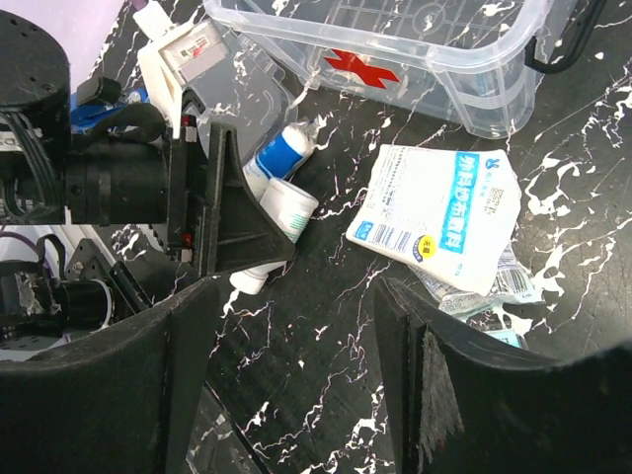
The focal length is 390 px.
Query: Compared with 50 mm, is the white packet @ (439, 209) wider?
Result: Yes
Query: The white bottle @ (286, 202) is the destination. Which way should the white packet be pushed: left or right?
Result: Left
